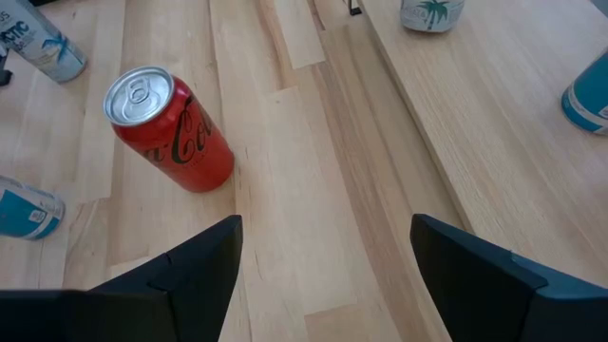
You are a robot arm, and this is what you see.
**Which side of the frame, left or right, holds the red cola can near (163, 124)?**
left

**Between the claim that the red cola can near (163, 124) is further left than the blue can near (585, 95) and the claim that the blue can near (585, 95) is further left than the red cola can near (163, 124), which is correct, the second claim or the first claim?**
the first claim

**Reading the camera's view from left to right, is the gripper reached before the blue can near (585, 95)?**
yes

